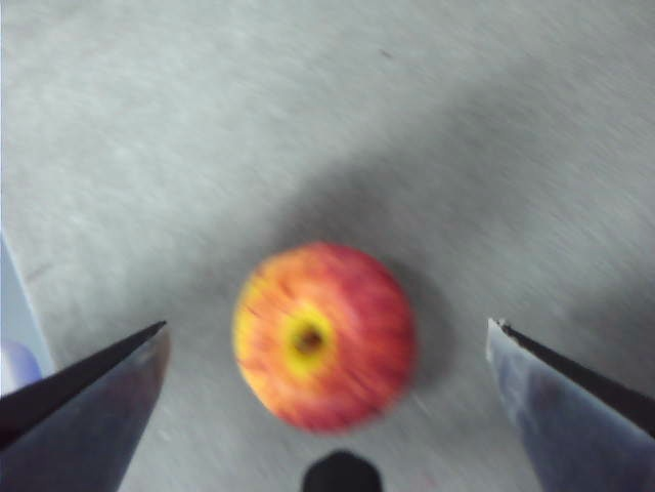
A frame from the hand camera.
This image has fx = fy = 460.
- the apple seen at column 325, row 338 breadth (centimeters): 6.9
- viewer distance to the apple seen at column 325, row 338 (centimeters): 16.6
